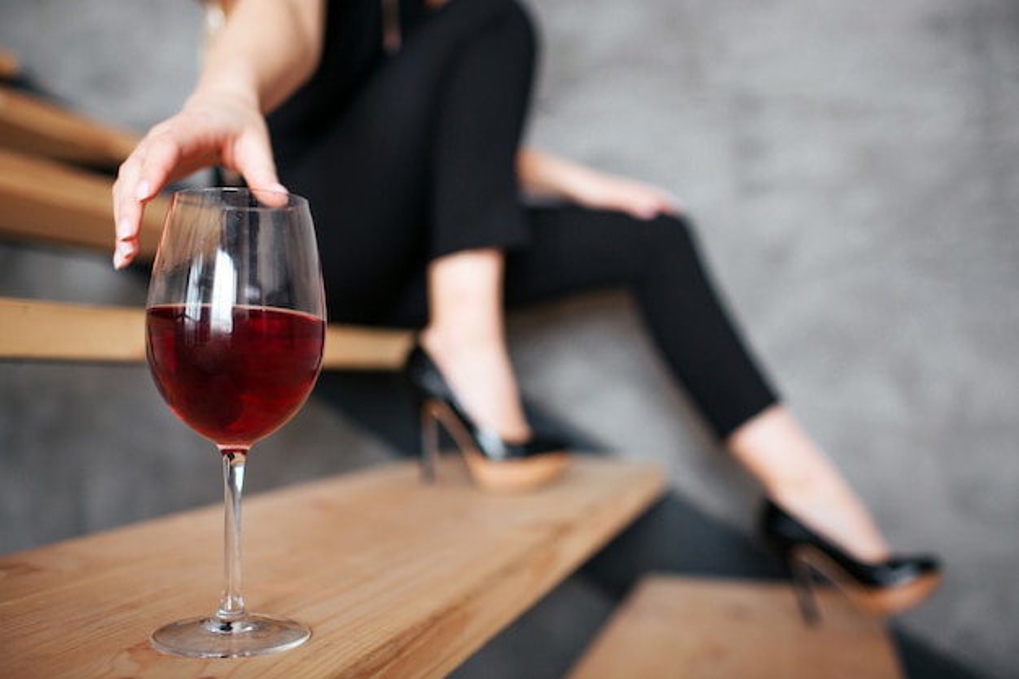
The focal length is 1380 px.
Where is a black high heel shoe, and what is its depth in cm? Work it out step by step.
Pixel: (845, 569)
Endpoints: (760, 530), (925, 598)
Apparent span = sqrt((925 - 760)^2 + (598 - 530)^2) = 178 px
Physical span: about 18.0 cm
Distance = focal length * physical span / apparent span = 1380 * 18.0 / 178 = 139.6 cm
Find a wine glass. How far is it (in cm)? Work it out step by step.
Pixel: (233, 362)
Endpoints: (230, 655), (240, 189)
Apparent span = sqrt((240 - 230)^2 + (655 - 189)^2) = 466 px
Physical span: about 24.4 cm
Distance = focal length * physical span / apparent span = 1380 * 24.4 / 466 = 72.3 cm
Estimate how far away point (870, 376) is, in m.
1.765
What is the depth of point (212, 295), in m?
0.715
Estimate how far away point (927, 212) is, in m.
1.754
